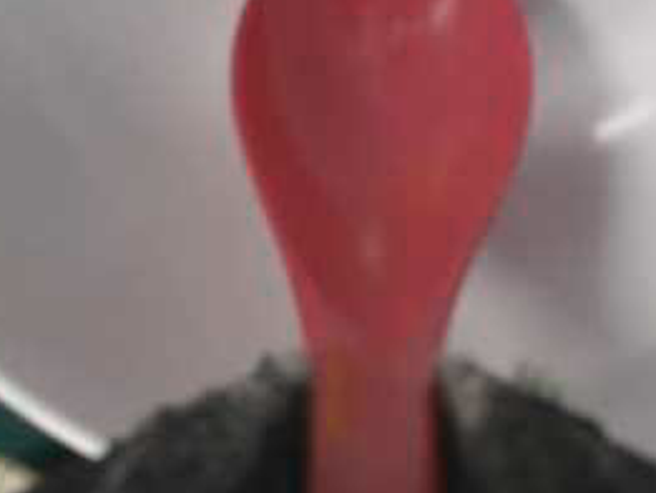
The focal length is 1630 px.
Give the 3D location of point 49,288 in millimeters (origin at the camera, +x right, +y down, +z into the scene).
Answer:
(-32, 5, 192)

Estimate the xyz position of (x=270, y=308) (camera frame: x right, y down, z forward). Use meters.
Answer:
(-0.007, 0.008, 0.201)

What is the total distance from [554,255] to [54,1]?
70mm

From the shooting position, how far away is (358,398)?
16.3cm

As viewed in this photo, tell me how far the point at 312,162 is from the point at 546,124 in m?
0.047

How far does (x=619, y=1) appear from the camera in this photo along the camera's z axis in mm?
219

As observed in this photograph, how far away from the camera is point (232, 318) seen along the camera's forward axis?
199 millimetres

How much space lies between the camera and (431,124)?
0.608ft

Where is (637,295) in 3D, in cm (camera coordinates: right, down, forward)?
(3.7, 0.6, 19.6)

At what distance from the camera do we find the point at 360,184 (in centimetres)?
18.1

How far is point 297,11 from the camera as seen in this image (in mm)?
193

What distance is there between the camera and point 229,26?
221 mm

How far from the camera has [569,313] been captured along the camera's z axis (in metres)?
0.199

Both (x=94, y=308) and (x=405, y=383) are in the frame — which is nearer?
(x=405, y=383)

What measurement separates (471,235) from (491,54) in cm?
2.5

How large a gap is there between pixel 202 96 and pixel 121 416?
4.9cm

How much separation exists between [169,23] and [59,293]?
1.75 inches

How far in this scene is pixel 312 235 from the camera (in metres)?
0.177

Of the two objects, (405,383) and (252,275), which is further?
(252,275)

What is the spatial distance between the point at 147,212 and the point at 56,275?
0.017 m
